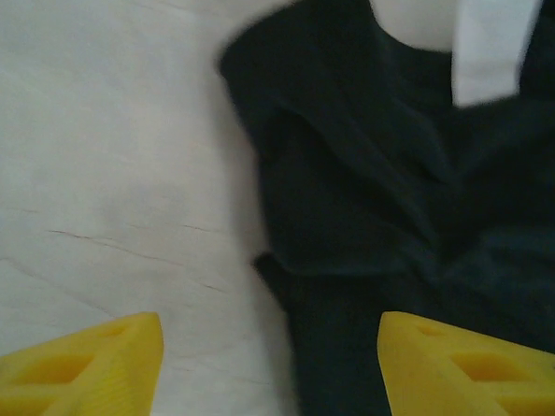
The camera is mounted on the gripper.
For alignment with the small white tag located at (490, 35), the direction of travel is right.
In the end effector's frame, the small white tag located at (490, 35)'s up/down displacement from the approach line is 2.5 in up.
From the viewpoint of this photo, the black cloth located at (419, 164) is 6.2 in away.
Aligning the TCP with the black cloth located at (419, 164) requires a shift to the right.
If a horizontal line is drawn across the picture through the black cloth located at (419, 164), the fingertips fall below it.
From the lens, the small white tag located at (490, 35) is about 6.5 in away.
